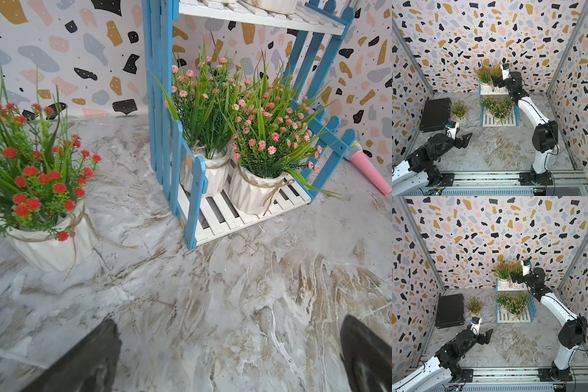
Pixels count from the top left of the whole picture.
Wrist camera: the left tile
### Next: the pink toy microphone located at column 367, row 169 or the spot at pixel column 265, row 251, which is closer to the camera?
The spot at pixel column 265, row 251.

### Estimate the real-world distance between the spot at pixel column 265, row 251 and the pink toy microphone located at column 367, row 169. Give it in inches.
15.8 in.

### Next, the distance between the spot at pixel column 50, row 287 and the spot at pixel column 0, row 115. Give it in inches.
7.7 in.

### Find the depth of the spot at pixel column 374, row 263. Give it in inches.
14.6 in.

